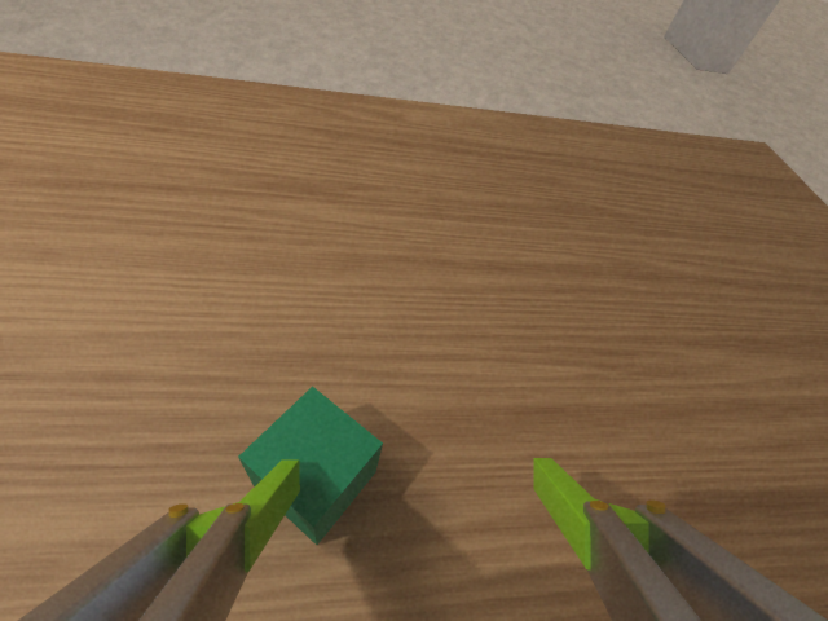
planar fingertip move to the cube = left: 3.7 cm, up: 0.3 cm
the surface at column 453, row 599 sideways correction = right: 1.6 cm
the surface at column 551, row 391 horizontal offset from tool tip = right: 7.9 cm
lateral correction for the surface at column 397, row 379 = left
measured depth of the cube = 16.8 cm
